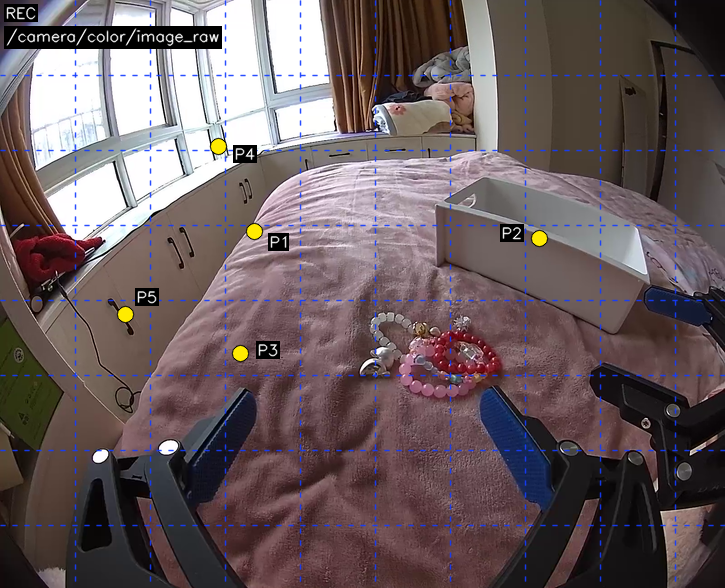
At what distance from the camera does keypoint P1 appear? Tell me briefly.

Around 0.556 m.

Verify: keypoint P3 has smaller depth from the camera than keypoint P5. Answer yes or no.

yes

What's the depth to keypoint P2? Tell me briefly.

Its depth is about 0.265 m.

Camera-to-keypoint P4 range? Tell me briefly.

It's roughly 1.933 m from the lens.

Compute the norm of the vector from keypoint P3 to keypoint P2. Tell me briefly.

About 0.365 m, straight-line.

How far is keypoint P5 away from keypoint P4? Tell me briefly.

The distance is about 2.129 m.

